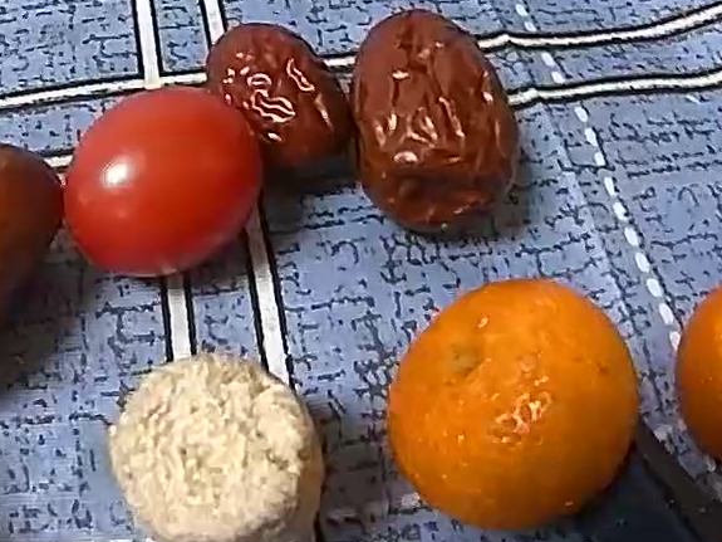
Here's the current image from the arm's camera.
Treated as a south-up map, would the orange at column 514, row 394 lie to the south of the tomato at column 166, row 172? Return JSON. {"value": "no"}
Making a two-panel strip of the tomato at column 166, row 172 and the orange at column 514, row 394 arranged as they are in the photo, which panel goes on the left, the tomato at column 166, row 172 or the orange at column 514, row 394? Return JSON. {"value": "the tomato"}
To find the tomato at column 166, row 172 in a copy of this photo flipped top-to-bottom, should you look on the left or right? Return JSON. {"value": "left"}
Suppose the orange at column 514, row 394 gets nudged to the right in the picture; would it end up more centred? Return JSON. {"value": "no"}
